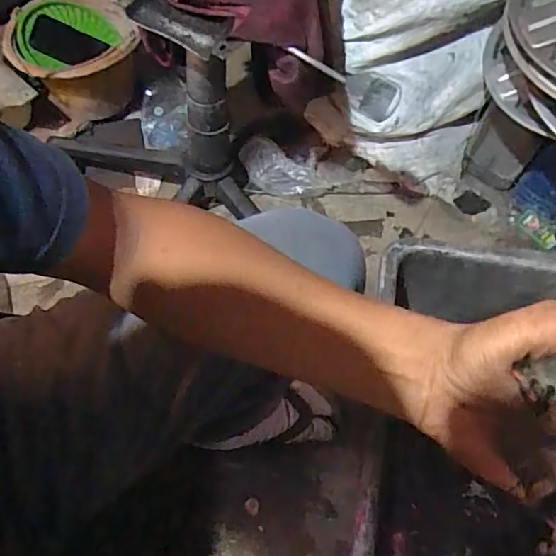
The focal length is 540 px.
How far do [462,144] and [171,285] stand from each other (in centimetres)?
82.4

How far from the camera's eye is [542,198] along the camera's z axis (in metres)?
0.96

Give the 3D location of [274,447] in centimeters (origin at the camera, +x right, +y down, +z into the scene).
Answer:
(-0.6, 24.8, 79.7)

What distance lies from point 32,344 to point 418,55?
0.76 meters

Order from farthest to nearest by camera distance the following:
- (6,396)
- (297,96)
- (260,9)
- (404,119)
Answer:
(404,119) → (297,96) → (260,9) → (6,396)

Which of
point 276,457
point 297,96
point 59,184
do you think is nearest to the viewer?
point 59,184

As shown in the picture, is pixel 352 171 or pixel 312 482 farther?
pixel 352 171

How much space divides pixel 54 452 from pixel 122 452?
0.06 m

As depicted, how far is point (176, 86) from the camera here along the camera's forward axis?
1.06 metres

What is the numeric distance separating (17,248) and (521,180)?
916 millimetres

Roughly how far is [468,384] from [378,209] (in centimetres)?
76.8

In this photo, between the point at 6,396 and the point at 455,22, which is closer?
the point at 6,396

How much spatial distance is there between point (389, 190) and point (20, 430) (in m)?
0.76

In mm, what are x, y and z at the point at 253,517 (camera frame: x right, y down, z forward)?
(-36, 338, 774)

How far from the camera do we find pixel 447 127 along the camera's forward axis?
3.278 feet

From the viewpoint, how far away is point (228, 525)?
76.8 cm

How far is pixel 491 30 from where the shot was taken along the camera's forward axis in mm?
866

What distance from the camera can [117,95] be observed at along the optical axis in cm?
101.6

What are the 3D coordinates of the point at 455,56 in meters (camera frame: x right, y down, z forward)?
(0.300, -0.375, 0.905)

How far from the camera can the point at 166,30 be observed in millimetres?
634

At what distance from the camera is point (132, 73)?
1027 mm

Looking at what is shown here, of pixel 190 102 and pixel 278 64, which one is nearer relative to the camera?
pixel 278 64

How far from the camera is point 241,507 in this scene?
30.59 inches
